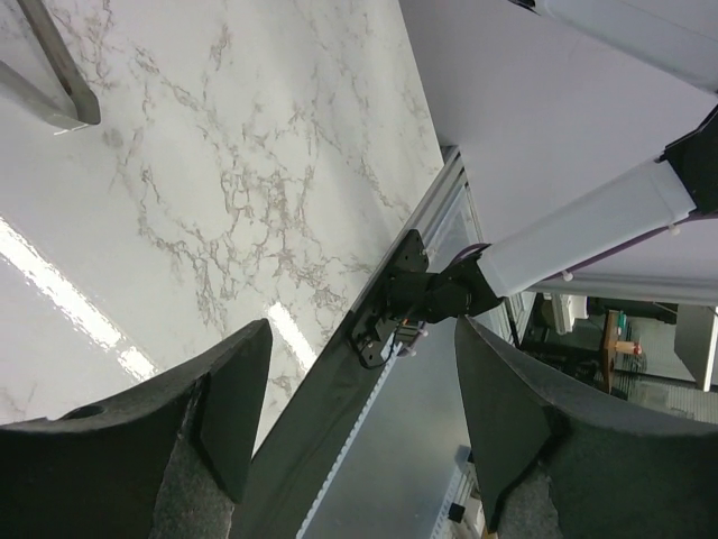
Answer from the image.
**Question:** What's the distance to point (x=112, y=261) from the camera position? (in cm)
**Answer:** Around 29.2 cm.

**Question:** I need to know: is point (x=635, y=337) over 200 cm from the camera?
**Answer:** Yes.

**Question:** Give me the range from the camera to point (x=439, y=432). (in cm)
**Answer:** Around 74.1 cm.

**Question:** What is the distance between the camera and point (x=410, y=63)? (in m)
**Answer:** Around 0.597 m.

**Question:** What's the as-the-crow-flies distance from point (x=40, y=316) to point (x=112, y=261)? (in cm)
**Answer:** Around 5.3 cm.

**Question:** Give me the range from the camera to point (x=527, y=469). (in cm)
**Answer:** Around 8.1 cm.

